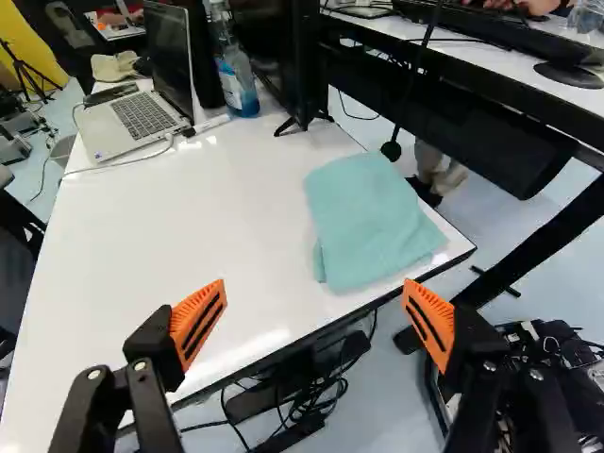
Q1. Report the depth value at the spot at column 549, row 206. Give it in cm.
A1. 141.2 cm

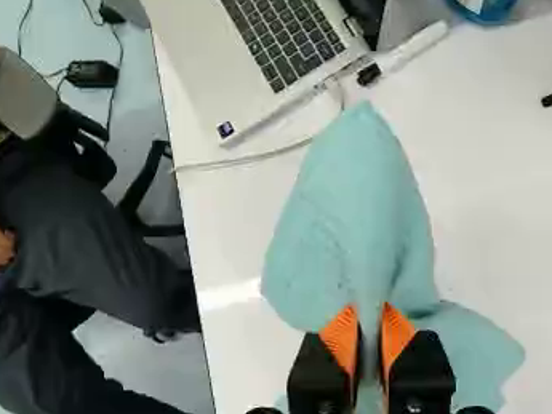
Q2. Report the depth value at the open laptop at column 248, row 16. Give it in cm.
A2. 53.0 cm

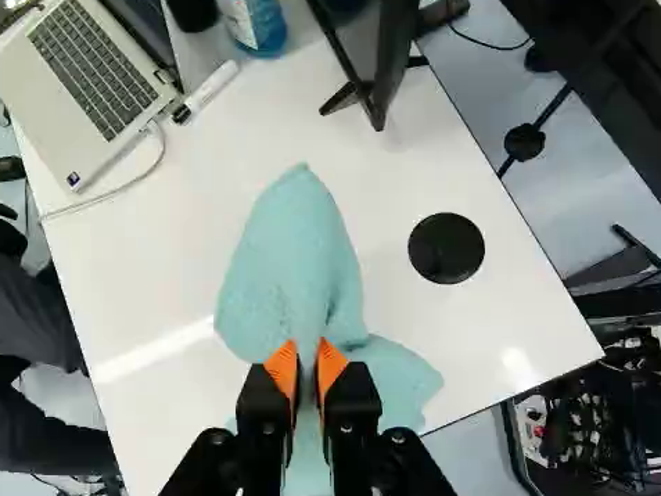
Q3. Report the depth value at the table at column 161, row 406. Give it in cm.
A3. 38.2 cm

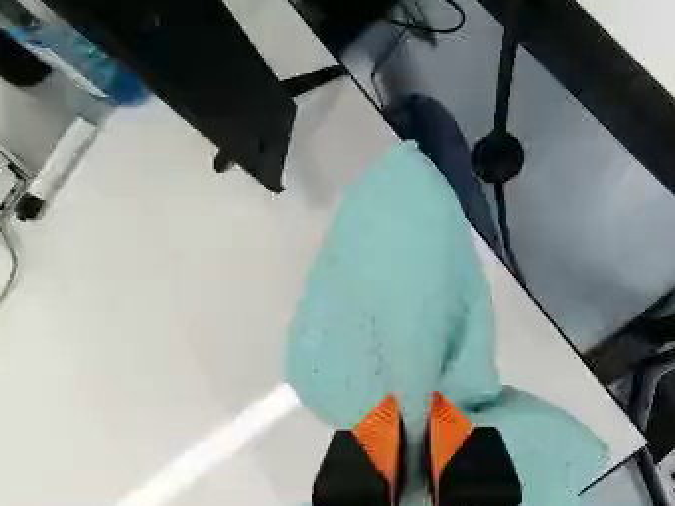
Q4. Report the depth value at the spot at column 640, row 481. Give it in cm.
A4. 90.9 cm

